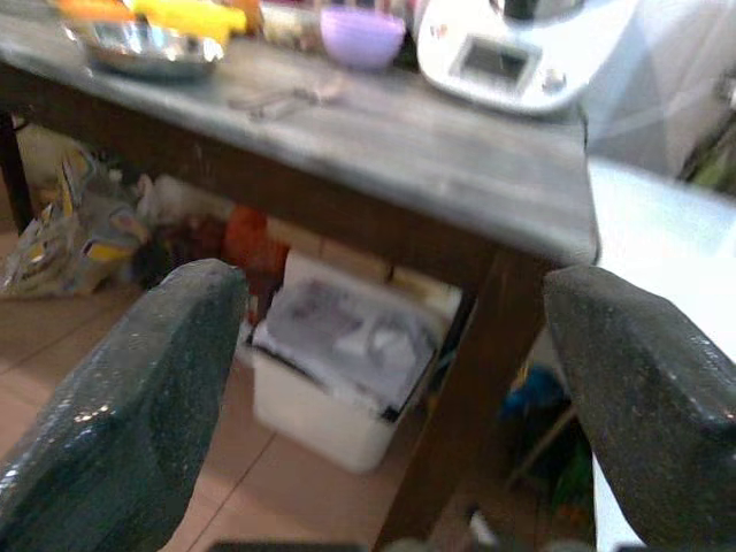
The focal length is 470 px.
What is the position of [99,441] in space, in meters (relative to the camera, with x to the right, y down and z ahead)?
(-0.032, 0.020, 0.054)

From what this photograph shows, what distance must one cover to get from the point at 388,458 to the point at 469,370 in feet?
1.971

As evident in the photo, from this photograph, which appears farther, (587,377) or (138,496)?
(587,377)

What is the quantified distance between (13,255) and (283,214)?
1.020 m

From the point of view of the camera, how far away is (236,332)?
0.098m

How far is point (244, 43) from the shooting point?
0.766m

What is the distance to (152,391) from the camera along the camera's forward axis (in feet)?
0.199

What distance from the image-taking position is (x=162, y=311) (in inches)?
2.84

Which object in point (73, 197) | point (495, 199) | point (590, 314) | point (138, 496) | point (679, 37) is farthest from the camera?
point (73, 197)

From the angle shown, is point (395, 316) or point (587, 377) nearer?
point (587, 377)

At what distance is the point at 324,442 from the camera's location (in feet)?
3.035

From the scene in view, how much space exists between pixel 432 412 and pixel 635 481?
0.458m

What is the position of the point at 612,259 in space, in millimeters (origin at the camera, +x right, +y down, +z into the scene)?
(181, -6, 351)

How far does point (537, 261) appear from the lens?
14.92 inches

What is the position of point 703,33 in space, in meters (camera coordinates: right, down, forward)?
(0.588, -0.415, 0.838)

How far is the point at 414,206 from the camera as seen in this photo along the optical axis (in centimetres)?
39.1

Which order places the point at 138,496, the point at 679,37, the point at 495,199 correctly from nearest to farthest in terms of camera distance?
1. the point at 138,496
2. the point at 495,199
3. the point at 679,37

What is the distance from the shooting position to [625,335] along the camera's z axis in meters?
0.073

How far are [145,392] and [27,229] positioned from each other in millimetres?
1407

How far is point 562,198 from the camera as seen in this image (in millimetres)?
438

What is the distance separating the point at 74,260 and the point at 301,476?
28.77 inches

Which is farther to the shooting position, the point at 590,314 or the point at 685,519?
the point at 590,314

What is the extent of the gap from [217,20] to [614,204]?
52.5cm
